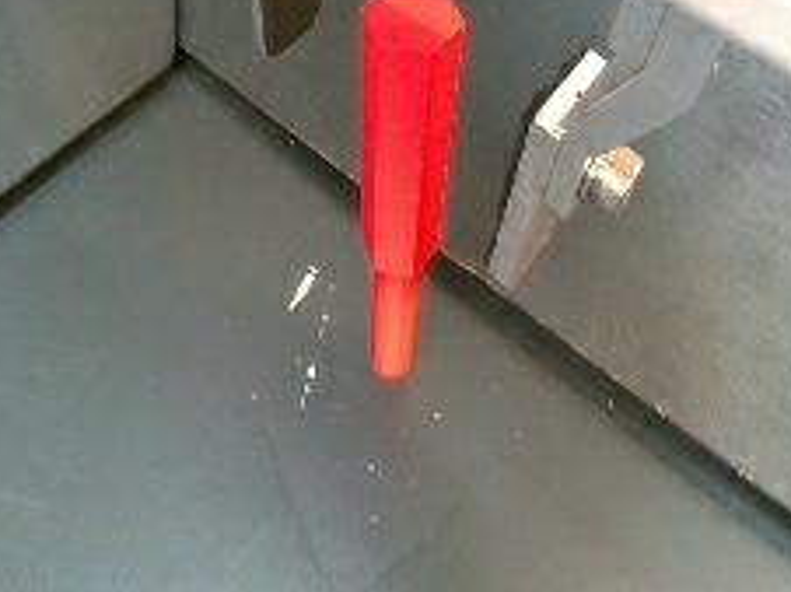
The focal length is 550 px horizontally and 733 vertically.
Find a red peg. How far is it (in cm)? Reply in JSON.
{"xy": [404, 176], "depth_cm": 13.1}
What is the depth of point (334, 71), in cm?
23.0
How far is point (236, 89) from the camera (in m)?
0.256
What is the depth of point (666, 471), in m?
0.170
